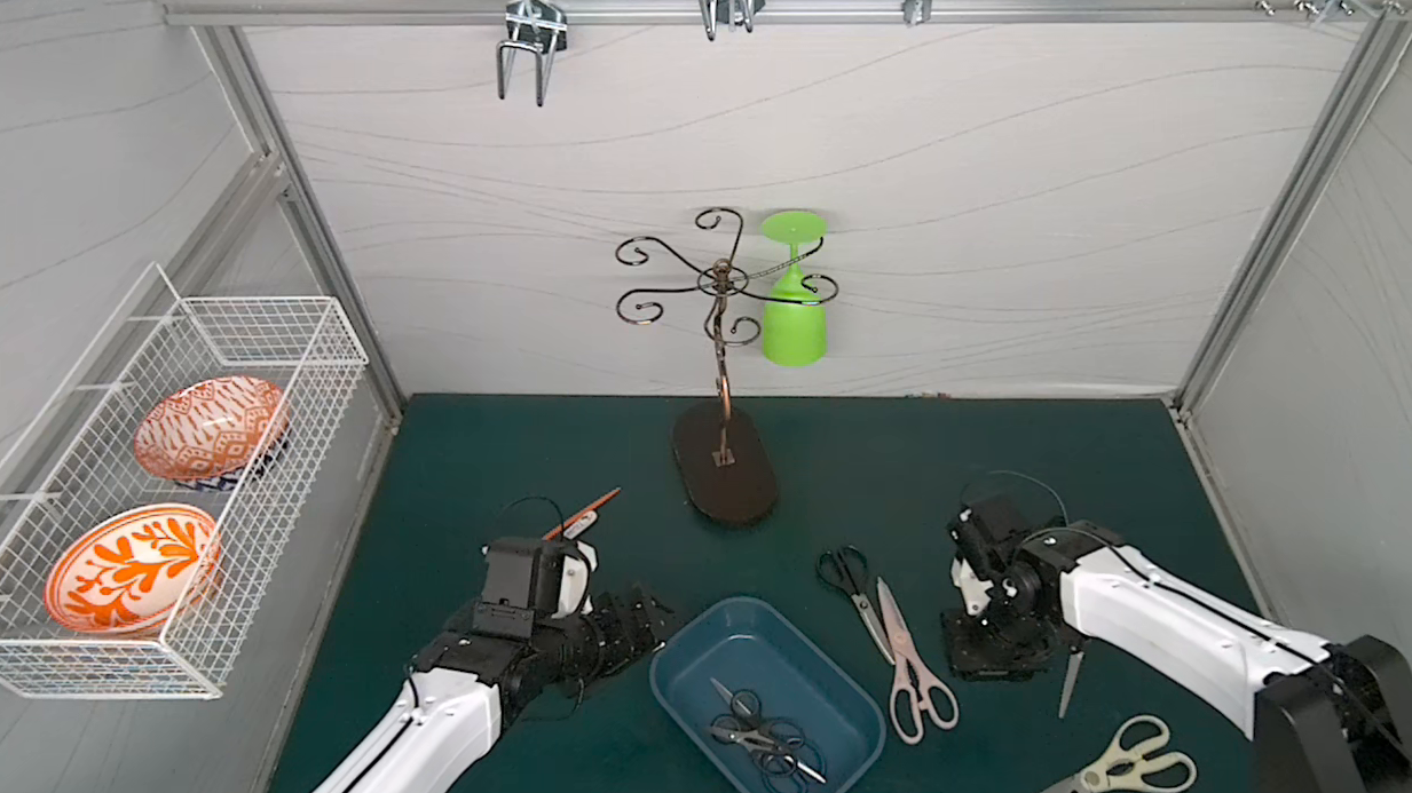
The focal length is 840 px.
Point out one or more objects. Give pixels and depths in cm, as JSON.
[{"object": "black scissors large", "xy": [842, 563], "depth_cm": 104.8}, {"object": "white wire basket", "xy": [139, 541], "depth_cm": 64.9}, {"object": "copper cup holder stand", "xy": [725, 458], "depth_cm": 114.7}, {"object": "red patterned bowl", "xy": [205, 434], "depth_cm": 73.9}, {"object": "green plastic goblet", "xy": [793, 317], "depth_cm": 100.7}, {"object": "orange floral bowl", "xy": [129, 570], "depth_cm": 64.5}]
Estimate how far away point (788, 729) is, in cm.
89.9
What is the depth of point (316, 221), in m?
1.01
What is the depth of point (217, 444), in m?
0.74
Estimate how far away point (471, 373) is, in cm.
122.2
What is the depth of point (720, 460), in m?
1.15
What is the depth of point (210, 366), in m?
0.81
